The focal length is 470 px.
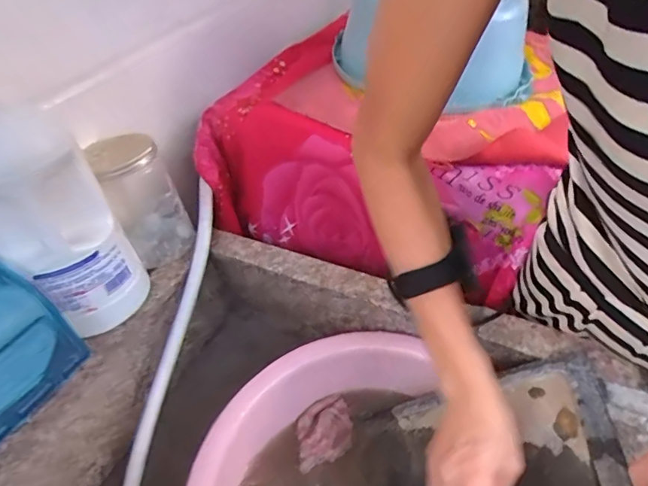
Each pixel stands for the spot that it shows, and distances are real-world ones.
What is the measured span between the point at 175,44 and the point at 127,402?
47.6 cm

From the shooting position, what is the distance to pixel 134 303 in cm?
56.4

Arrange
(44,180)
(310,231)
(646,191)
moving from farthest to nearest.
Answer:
(310,231)
(44,180)
(646,191)

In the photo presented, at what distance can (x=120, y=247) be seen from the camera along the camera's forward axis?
523 millimetres

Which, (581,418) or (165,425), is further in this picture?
(165,425)

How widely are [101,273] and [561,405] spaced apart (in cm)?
47.3

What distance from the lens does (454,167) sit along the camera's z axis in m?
0.562

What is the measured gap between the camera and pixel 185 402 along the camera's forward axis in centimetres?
63.4

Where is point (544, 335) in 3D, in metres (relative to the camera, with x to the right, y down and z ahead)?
(0.232, 0.097, 0.478)

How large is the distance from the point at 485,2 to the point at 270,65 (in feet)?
1.768

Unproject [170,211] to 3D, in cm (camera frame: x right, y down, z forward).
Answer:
(-19.0, -4.0, 60.7)

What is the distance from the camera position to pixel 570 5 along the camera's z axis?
8.57 inches

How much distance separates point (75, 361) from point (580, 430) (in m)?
0.486

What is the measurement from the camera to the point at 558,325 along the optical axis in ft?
1.556

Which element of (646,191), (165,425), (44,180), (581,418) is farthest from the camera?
(165,425)

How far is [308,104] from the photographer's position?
0.632 meters

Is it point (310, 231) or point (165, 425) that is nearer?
point (165, 425)

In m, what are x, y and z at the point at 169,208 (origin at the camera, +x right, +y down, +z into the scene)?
(-0.189, -0.043, 0.603)

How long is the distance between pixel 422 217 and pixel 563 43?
181 mm

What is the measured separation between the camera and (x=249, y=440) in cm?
52.9

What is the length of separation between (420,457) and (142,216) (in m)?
0.443

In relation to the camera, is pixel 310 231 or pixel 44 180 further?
pixel 310 231

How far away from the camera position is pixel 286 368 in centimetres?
54.9
